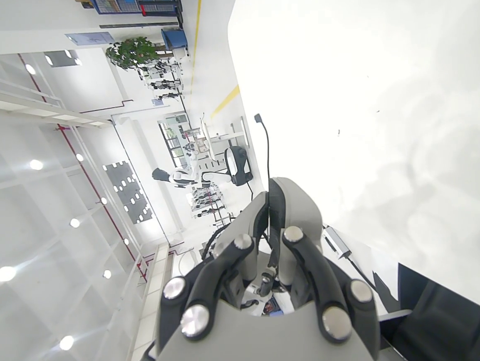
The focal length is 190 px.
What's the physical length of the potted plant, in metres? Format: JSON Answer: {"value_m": 1.05}
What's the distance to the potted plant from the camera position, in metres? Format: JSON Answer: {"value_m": 4.18}
